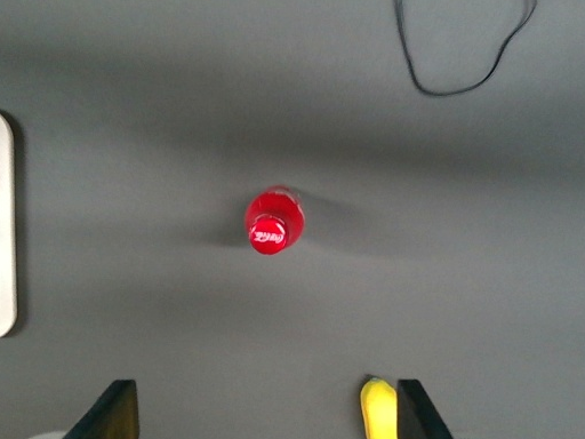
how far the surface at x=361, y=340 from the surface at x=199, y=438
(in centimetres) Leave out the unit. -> 23.4
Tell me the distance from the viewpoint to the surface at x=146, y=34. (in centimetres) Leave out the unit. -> 47.1
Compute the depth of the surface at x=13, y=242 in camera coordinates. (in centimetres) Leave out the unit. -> 49.8
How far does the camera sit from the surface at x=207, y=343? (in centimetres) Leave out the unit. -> 51.2
